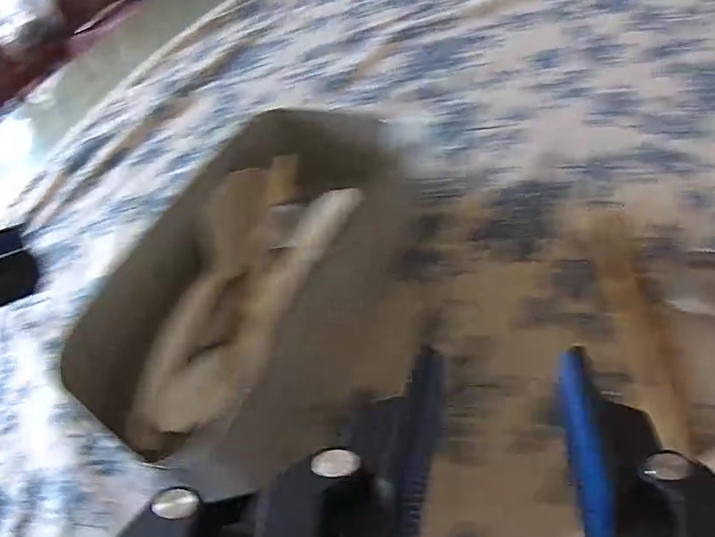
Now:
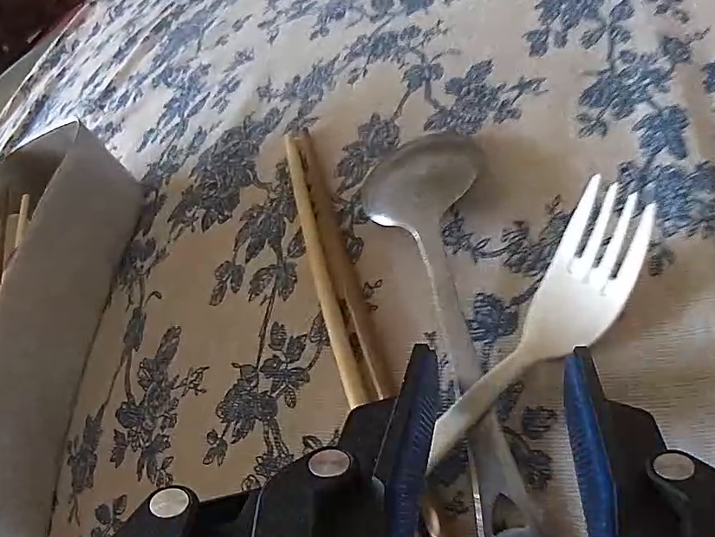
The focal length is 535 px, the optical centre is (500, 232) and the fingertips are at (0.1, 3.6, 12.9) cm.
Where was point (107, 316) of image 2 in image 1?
[385, 304]
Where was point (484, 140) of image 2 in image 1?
out of view
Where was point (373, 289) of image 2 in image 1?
[671, 353]
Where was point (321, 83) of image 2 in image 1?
[608, 172]
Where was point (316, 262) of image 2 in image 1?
[635, 323]
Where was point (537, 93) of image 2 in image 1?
out of view
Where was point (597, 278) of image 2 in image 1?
out of view
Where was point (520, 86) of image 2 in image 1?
out of view
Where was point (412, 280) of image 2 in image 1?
[700, 355]
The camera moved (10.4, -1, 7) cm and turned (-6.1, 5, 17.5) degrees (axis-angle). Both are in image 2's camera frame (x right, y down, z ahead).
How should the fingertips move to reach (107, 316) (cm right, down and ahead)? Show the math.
Match in image 1: (385, 304)
Lens distortion: too large to triangulate
Depth ≈ 19.0 cm
Right of the camera ≈ -17.6 cm
Down from the camera ≈ 3.7 cm
From the fingertips = (right, down, depth) - fingertips = (-17.6, 3.7, 19.0) - (0.1, 3.6, 12.9) = (-17.7, 0.1, 6.1) cm
If I closed now, would that point be between the fingertips? no
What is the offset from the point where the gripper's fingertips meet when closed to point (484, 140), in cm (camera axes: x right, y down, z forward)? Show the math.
Match in image 1: out of view, so can't triangulate
Depth ≈ 18.8 cm
Right of the camera = (x - centre x) * depth / focal length = (484 - 500) * 18.8 / 535 = -0.6 cm
Down from the camera = (y - centre y) * depth / focal length = (140 - 232) * 18.8 / 535 = -3.2 cm
From the fingertips = (right, down, depth) - fingertips = (-0.6, -3.2, 18.8) - (0.1, 3.6, 12.9) = (-0.7, -6.8, 5.9) cm
If I closed now, would that point be between the fingertips? no
